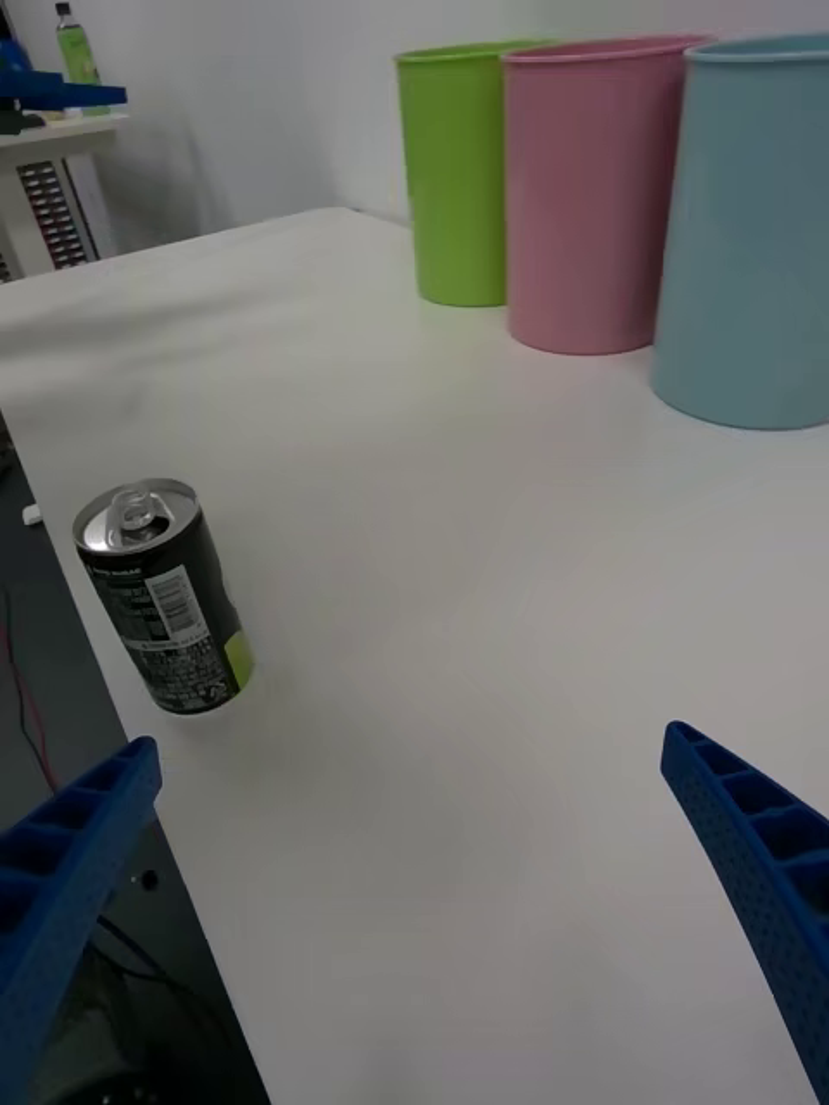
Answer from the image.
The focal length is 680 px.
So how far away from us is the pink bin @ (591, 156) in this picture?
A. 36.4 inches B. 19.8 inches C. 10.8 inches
B
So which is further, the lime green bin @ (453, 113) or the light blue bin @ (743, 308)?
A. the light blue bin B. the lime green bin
B
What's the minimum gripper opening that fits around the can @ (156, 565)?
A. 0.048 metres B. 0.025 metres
A
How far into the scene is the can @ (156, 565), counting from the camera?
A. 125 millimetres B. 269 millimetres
B
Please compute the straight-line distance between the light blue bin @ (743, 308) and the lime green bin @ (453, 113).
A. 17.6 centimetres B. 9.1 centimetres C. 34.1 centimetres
C
